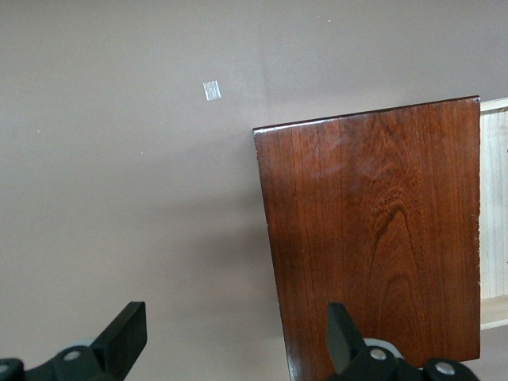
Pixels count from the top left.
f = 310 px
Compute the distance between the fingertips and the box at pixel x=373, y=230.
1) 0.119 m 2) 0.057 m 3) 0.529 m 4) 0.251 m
4)
